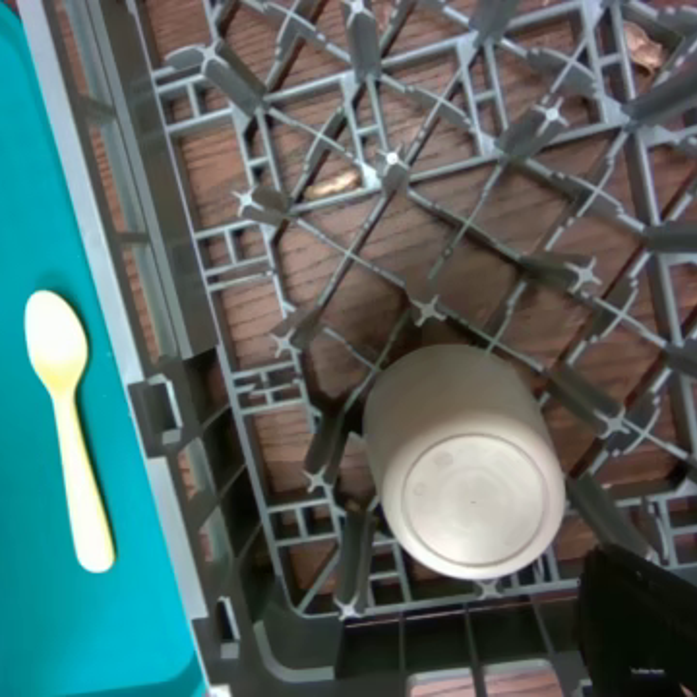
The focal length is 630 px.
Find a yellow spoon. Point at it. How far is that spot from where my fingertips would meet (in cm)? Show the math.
Where the fingertips would meet: at (275, 576), depth ≈ 9.5 cm
Yellow spoon: at (57, 341), depth ≈ 33.2 cm
Ahead = object depth − fingertip depth = 33.2 − 9.5 = 23.7 cm
Right of the fingertips ≈ -11.6 cm
Down from the fingertips ≈ -3.7 cm
Distance = √(ahead² + right² + down²) = √(23.7² + (-11.6)² + (-3.7)²) = 26.6 cm
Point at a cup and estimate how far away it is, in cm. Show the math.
Location: (465, 467)
Edges: (380, 491), (546, 432)
Apparent size = √((546 − 380)² + (491 − 432)²) = 176 px
Actual size ≈ 5.6 cm
Depth = focal length × actual size ÷ apparent size = 630 × 5.6 ÷ 176 = 20.0 cm
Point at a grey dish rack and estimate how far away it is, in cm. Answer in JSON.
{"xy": [366, 630], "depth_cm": 30.9}
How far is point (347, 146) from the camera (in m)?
0.297
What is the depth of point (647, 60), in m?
0.264
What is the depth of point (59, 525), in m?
0.362
